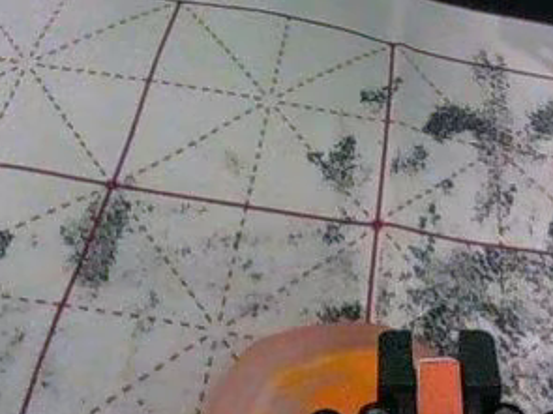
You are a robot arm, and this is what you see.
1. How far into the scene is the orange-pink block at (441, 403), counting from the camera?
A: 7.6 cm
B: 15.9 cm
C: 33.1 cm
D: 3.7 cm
B
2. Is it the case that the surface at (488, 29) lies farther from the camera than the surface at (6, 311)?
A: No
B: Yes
B
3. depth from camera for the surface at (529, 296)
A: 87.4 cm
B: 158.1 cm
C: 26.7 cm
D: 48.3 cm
C
